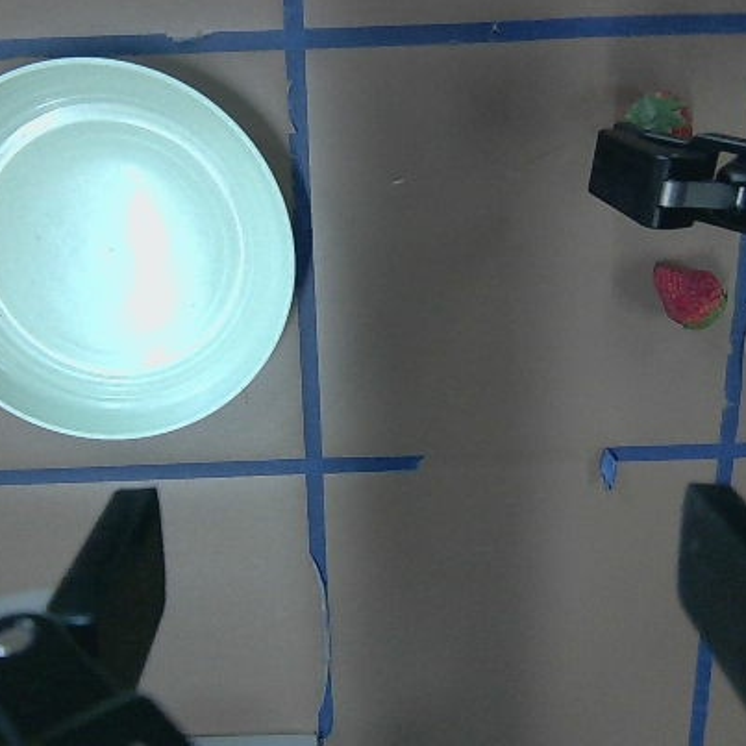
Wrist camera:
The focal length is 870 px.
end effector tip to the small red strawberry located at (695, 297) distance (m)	0.337
